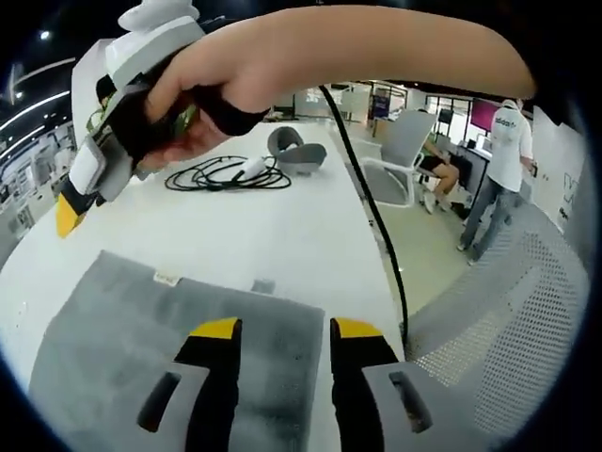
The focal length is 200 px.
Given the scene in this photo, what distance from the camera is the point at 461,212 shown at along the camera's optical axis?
6.307ft

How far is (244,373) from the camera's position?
4.96 inches

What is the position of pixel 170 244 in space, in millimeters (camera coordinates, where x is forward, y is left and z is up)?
(249, 177, -22)

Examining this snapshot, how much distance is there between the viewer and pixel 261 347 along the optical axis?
0.482 feet

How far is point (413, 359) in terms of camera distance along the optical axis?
0.13 metres

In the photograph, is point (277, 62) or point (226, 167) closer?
point (277, 62)

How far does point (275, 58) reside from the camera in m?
0.07

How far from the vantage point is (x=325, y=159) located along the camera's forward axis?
22.54 inches

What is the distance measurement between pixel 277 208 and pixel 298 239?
0.09 m

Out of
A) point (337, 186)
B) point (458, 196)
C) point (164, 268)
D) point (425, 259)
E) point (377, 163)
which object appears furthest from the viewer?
point (458, 196)

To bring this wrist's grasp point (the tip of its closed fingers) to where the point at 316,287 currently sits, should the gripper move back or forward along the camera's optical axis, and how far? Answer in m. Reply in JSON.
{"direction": "forward", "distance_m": 0.082}

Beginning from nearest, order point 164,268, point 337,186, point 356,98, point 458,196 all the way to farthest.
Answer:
point 164,268, point 337,186, point 458,196, point 356,98

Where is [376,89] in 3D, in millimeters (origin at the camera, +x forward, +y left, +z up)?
(4536, -2500, 4178)

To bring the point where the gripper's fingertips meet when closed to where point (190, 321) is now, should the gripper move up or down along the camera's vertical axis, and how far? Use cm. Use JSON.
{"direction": "down", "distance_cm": 3.8}

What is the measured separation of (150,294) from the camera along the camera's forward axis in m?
0.17

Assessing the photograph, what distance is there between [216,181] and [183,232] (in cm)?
16.5

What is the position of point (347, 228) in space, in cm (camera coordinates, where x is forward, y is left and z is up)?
(29.5, -8.2, 0.1)

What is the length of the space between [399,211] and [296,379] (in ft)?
7.17

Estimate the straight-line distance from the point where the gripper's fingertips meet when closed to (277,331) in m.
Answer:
0.06

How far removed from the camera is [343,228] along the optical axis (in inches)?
11.61

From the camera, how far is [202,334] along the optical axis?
84mm

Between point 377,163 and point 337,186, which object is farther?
point 377,163

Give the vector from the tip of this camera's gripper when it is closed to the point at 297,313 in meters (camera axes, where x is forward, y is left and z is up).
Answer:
(0.054, -0.006, -0.029)

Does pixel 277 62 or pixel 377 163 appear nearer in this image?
pixel 277 62

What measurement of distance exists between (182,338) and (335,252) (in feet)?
0.66

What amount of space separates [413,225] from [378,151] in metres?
0.91

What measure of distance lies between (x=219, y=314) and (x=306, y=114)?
20.359ft
